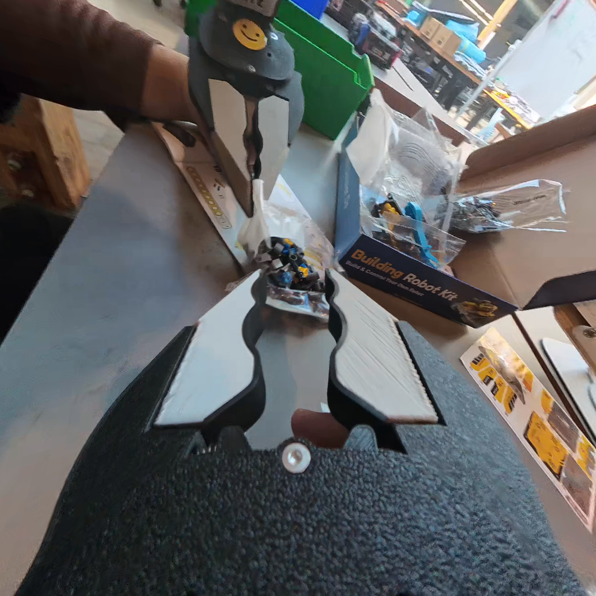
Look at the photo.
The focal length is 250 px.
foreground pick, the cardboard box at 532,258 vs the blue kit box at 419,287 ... the blue kit box
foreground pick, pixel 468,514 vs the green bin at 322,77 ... pixel 468,514
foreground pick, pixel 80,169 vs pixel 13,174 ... pixel 13,174
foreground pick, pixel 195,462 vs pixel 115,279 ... pixel 195,462
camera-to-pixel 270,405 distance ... 18 cm
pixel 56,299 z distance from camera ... 16 cm
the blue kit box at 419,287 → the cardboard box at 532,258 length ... 18 cm
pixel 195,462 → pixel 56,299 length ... 18 cm
